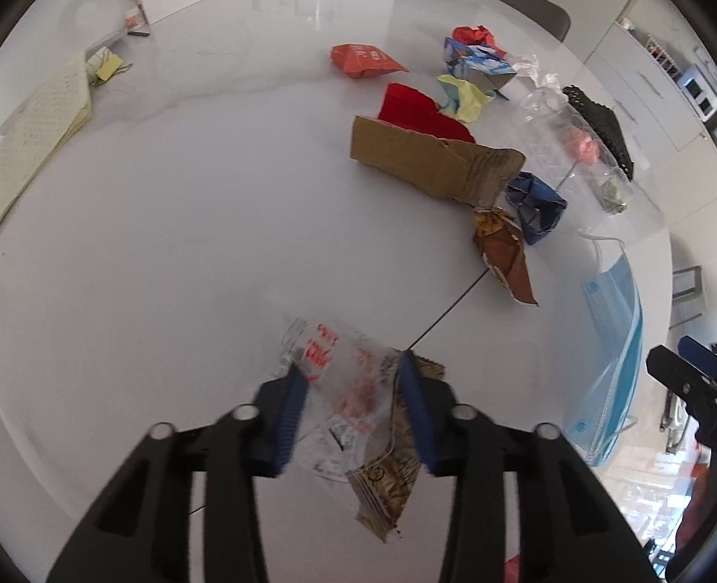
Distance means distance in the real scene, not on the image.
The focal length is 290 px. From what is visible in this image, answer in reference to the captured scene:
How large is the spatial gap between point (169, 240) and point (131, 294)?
0.04 meters

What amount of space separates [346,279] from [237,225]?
76mm

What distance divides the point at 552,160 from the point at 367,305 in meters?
0.23

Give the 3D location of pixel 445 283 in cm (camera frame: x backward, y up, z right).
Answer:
(-16.8, 0.5, 5.2)

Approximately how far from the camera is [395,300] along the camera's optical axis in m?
0.16

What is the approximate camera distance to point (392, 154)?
152mm

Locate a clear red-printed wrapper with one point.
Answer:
(344,385)

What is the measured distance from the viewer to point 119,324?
140mm

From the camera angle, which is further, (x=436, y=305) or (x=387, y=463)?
(x=436, y=305)

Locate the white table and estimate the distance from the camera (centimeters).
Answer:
(172, 221), 16.0 centimeters

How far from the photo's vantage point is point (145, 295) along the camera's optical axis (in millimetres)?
147

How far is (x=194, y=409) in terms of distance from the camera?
13.6 cm

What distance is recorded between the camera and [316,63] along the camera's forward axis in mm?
209

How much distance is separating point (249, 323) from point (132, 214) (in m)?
0.13

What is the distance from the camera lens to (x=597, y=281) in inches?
7.29

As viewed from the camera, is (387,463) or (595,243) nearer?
(387,463)

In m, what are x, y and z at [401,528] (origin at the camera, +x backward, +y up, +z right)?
(-0.130, -0.145, 0.027)

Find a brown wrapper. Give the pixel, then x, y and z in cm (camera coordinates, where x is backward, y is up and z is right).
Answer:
[389, 482], at (-8.3, -6.6, 1.1)

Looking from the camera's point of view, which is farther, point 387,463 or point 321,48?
point 321,48

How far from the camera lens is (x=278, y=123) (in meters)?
0.18
